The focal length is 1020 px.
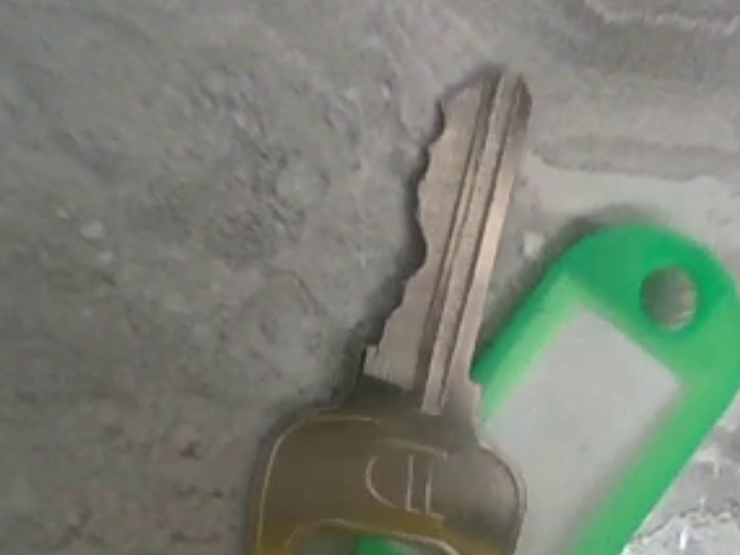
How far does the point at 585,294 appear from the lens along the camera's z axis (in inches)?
3.88

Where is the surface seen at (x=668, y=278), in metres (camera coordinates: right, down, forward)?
(0.030, 0.000, 0.101)

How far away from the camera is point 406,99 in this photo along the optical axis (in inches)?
3.65

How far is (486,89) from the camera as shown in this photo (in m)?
0.095

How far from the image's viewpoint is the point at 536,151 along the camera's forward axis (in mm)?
98

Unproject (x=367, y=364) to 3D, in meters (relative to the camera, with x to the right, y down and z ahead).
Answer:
(0.000, 0.008, 0.094)

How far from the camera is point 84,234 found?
0.277 feet

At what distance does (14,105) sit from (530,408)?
0.054 metres

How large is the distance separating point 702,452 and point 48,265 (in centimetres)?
7.1

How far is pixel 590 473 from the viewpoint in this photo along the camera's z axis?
0.335 ft

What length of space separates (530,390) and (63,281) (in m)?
0.044

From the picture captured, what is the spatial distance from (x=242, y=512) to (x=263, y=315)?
0.72 inches

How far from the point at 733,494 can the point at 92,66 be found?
0.265 ft

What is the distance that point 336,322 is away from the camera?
93 mm

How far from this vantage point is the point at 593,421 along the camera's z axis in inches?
3.98

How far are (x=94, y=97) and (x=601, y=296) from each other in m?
0.050

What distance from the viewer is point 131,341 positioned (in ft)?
0.285

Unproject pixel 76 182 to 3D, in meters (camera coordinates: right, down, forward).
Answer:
(-0.024, -0.008, 0.084)
